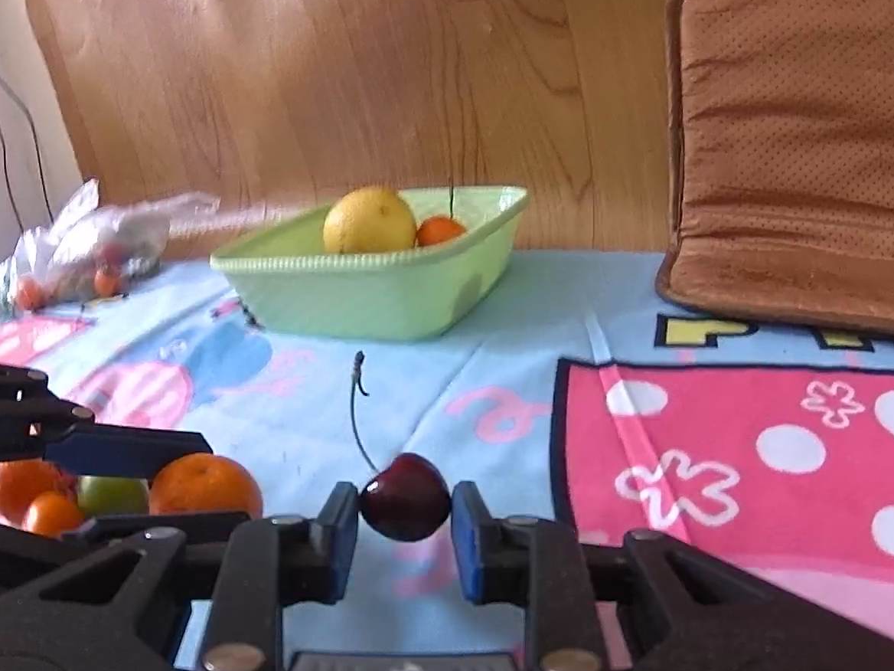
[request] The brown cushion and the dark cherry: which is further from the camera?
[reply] brown cushion
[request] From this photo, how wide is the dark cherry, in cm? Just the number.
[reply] 2.2
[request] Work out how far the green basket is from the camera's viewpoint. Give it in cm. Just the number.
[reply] 29.6
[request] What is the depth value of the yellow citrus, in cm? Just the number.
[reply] 37.7
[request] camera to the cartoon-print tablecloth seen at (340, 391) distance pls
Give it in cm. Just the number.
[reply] 27.8
